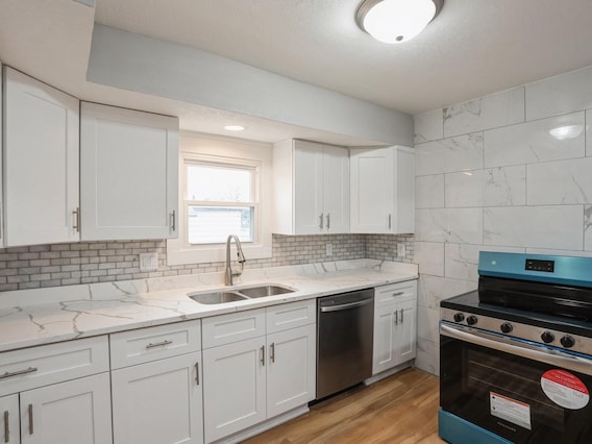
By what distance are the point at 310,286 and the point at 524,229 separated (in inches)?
65.7

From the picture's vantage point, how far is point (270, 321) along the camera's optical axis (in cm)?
214

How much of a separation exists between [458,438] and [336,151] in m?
2.33

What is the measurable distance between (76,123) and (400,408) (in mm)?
2932

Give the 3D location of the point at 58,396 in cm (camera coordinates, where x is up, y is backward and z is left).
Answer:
(-79, -143, 108)

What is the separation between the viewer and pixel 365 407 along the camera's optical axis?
249cm

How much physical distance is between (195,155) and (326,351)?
71.6 inches

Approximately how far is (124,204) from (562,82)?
9.97ft

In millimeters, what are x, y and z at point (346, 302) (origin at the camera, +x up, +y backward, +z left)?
(-625, -2512, -389)

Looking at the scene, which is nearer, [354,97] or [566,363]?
[566,363]

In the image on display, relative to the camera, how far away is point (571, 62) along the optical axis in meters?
2.13

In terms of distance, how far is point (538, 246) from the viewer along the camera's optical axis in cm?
241

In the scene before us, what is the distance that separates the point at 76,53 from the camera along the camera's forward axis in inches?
52.7

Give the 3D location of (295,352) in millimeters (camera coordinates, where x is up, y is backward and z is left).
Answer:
(-921, -2272, 5)

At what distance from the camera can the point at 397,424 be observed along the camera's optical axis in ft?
7.57

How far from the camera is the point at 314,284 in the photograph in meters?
2.67

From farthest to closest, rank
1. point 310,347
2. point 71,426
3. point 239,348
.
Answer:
point 310,347
point 239,348
point 71,426

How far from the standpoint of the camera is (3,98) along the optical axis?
141 centimetres

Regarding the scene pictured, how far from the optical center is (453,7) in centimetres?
152

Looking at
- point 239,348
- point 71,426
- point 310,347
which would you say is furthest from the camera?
point 310,347

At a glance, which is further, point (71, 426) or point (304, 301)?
point (304, 301)

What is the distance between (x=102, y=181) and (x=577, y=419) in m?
2.80

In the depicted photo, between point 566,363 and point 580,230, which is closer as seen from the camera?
point 566,363
